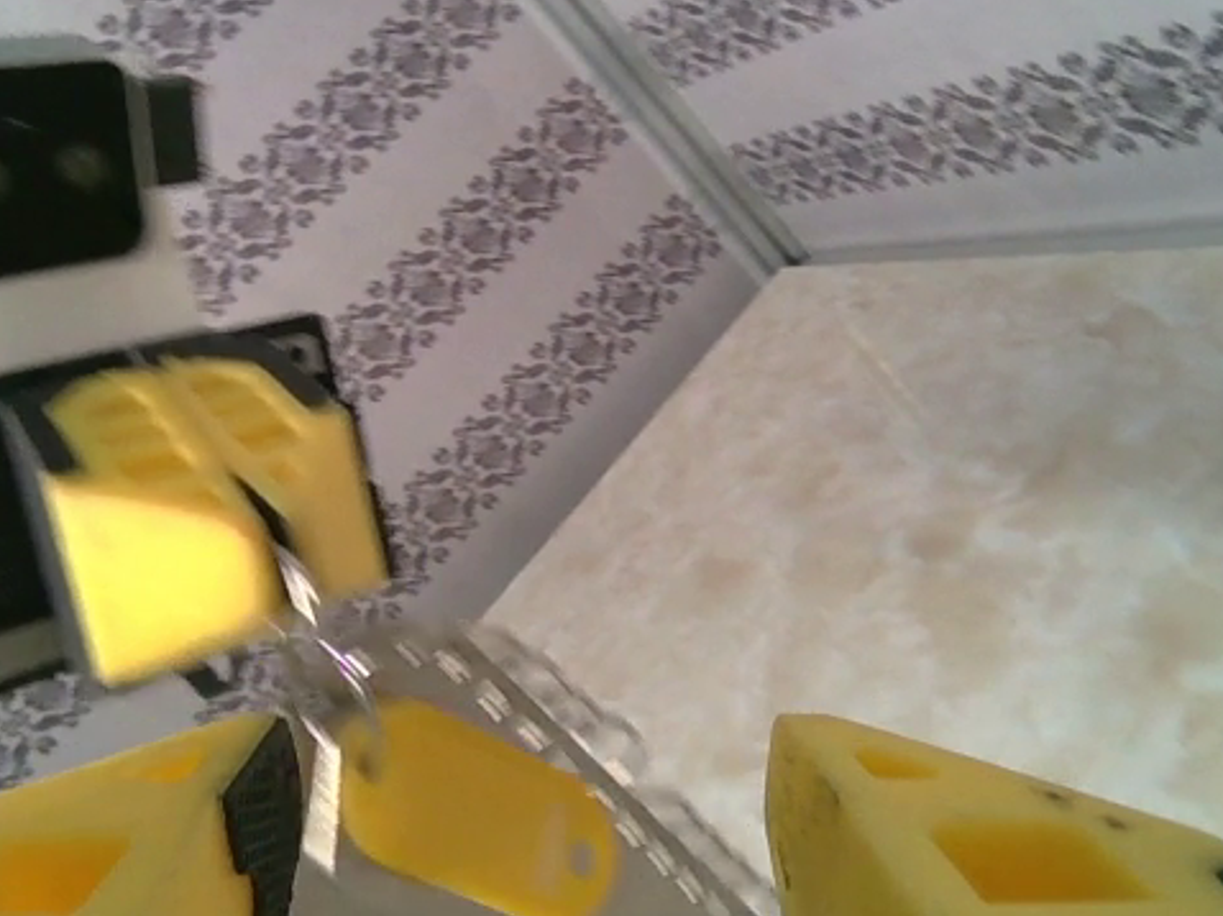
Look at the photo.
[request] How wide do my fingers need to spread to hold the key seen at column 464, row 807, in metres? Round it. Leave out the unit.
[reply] 0.02
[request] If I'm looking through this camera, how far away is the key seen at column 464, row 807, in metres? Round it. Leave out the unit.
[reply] 0.14
